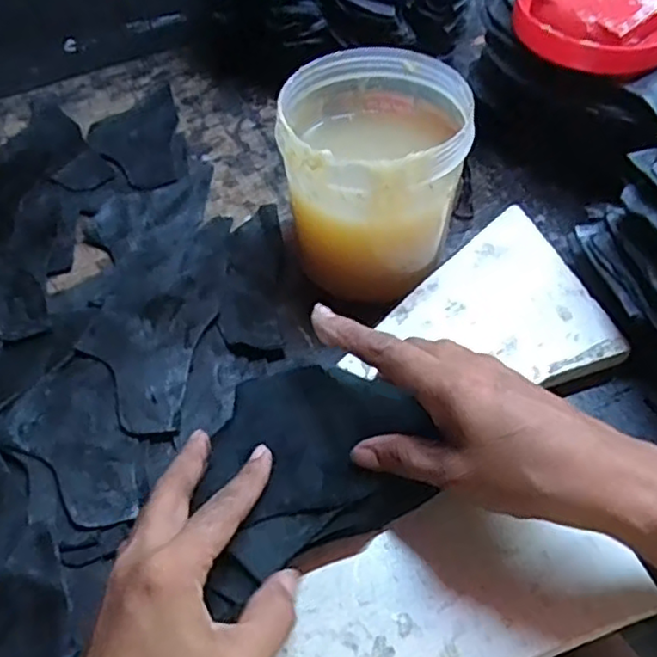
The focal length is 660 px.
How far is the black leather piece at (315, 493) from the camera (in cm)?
34.5
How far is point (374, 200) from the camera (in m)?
0.397
